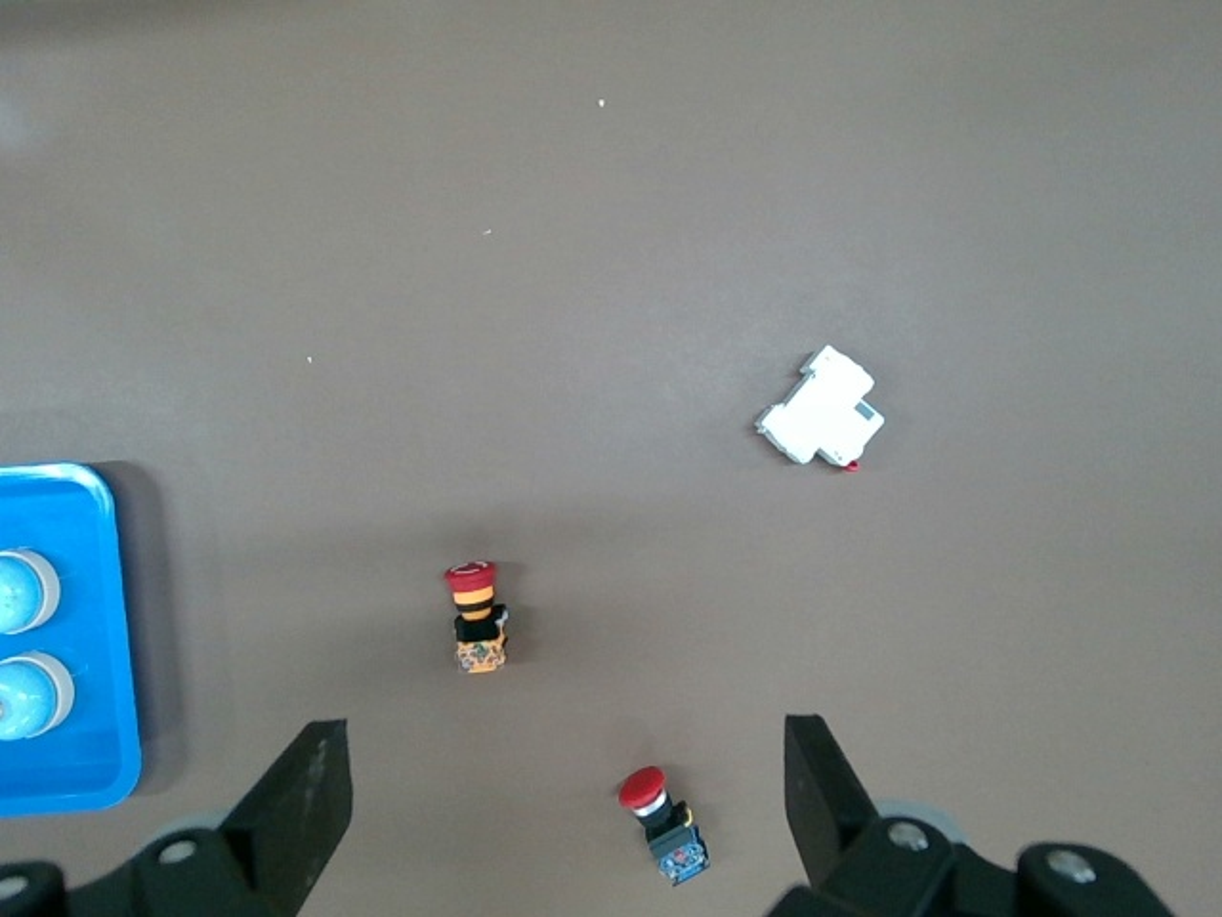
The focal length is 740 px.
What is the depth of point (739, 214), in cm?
55.0
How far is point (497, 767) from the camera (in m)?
0.57
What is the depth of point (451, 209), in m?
0.56
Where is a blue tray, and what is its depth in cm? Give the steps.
Pixel: (58, 507)
Edges: (70, 465), (70, 810)
Size in the image = 810 − 465 = 345 px
Physical size ≈ 26.2 cm
Depth = focal length × physical size ÷ size in the image = 740 × 26.2 ÷ 345 = 56.2 cm
